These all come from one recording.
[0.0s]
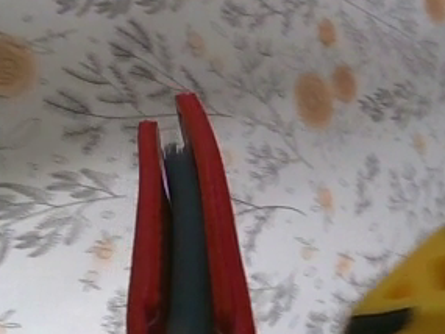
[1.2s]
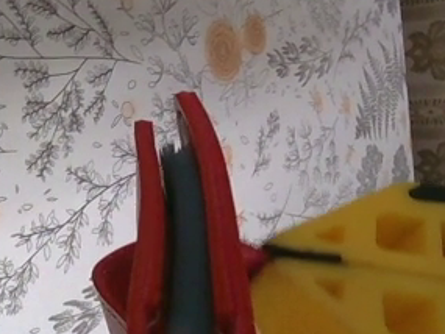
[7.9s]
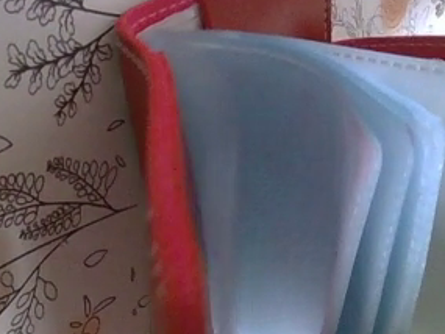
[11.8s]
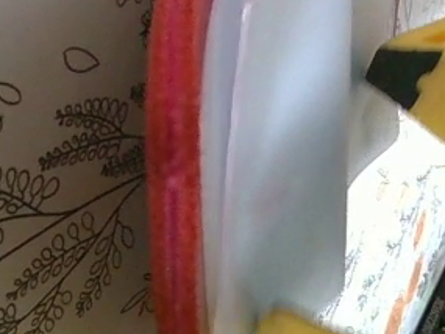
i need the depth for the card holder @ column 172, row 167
68 mm
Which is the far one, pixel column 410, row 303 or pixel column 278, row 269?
Pixel column 410, row 303
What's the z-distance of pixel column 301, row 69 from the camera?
138 mm
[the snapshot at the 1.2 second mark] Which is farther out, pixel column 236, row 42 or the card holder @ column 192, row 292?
Pixel column 236, row 42
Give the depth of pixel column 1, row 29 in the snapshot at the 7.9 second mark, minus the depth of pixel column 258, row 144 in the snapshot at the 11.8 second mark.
-33 mm
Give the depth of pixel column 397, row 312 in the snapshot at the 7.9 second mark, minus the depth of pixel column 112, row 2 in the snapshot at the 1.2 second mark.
-201 mm
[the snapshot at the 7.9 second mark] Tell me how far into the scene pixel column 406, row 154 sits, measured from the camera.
93 mm
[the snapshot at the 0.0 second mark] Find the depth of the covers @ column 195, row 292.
82 mm
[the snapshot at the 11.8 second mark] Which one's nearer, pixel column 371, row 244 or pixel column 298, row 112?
Pixel column 298, row 112
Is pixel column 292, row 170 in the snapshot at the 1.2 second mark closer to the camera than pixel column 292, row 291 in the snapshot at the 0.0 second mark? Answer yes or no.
No
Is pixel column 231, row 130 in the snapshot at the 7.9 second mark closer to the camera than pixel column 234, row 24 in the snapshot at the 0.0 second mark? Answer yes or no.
Yes
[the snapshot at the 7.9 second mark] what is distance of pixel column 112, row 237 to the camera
127 mm
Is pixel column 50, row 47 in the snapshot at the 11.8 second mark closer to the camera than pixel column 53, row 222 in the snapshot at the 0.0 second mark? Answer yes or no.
Yes
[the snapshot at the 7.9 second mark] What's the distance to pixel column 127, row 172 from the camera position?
127 mm
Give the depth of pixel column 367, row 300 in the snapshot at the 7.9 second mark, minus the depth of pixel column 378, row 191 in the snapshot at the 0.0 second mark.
-363 mm
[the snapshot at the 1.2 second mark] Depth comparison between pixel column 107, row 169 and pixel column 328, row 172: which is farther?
Pixel column 328, row 172
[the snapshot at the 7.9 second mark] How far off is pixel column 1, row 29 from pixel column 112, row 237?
51 mm
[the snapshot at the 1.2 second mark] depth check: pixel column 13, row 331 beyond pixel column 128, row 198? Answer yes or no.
No
